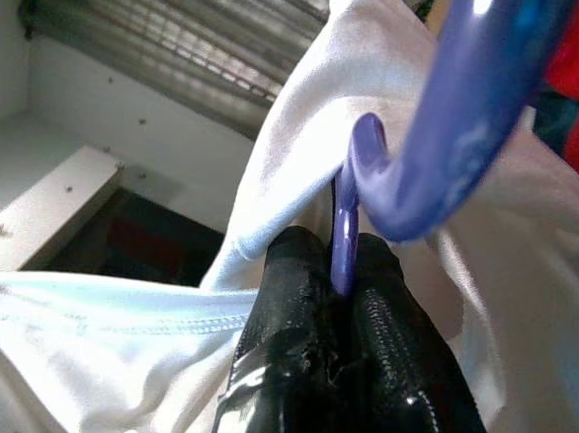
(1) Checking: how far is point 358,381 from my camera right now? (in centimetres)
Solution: 6.0
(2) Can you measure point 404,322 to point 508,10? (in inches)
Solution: 1.8
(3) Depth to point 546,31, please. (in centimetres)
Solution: 4.9
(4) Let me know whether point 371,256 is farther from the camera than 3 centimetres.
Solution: yes
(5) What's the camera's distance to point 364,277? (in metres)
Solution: 0.072
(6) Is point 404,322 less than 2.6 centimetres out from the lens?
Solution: no
